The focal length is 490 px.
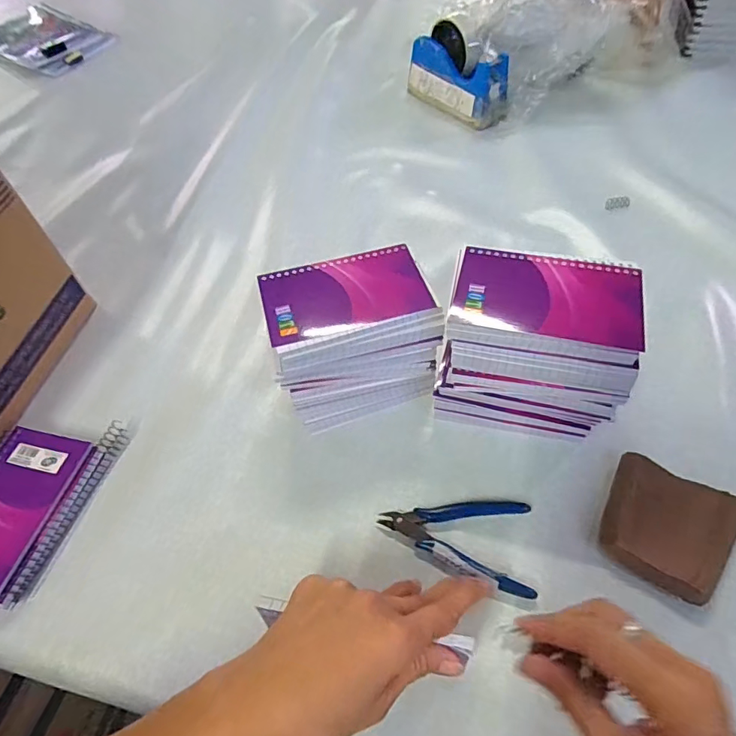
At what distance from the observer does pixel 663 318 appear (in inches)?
20.66

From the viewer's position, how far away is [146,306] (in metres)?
0.556

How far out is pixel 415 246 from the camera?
0.584 meters

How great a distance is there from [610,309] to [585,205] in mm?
336

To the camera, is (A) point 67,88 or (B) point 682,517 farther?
(A) point 67,88

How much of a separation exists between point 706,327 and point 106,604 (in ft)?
2.007

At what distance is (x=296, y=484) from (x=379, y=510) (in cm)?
7.6

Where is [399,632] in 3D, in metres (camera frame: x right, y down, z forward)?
(0.016, 0.133, 0.248)

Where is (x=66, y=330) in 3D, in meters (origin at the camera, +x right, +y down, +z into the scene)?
(-0.317, -0.039, 0.519)

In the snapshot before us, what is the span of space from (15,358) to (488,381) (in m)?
0.429

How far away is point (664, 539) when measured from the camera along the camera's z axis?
36.3cm

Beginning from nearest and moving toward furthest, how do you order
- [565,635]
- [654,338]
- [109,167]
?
[565,635], [654,338], [109,167]

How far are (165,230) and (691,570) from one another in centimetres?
64.5

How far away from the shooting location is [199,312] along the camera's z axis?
1.777 feet

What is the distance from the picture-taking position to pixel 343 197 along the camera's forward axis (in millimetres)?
660

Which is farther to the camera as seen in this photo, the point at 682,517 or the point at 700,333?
the point at 700,333

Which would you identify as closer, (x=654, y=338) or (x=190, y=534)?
(x=190, y=534)

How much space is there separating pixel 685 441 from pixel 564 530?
15.4cm

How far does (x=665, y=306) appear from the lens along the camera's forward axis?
532mm

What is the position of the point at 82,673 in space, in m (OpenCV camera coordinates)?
(-0.205, 0.219, 0.353)

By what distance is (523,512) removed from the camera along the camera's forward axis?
0.398m

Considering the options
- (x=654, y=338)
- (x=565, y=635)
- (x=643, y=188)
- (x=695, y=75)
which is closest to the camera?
(x=565, y=635)

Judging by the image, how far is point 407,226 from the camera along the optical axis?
24.30 inches
